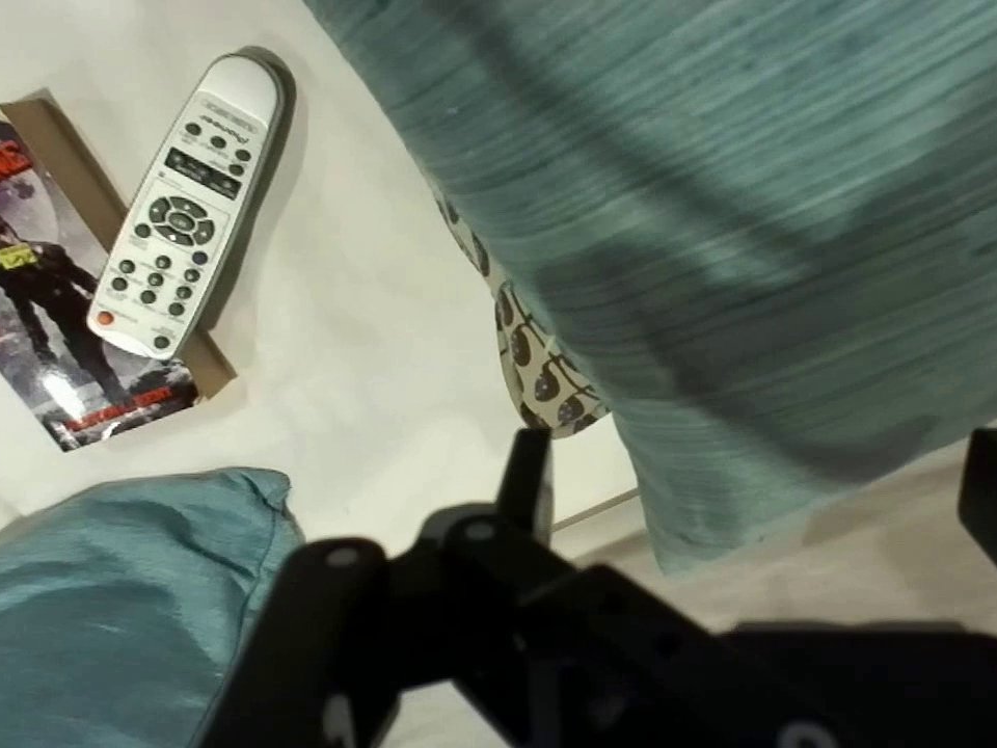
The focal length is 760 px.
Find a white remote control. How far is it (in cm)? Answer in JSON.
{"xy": [190, 208], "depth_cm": 37.9}
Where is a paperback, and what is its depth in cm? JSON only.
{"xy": [55, 291], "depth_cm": 40.6}
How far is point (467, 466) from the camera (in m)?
0.47
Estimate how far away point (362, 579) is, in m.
0.10
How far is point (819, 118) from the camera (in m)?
0.12
